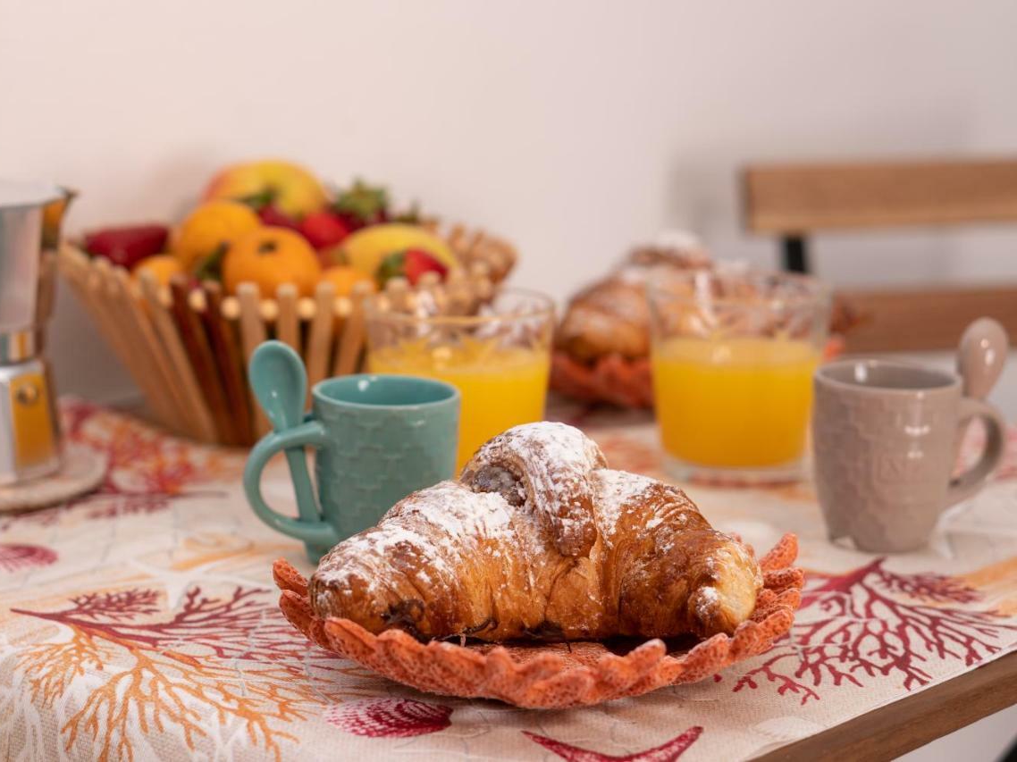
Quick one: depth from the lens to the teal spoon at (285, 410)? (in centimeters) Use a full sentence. By my estimate, the teal spoon at (285, 410) is 75.4 cm from the camera.
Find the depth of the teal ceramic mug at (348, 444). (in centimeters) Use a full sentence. The distance from the camera to the teal ceramic mug at (348, 444) is 74.4 cm.
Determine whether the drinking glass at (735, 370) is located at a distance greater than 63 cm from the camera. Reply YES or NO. YES
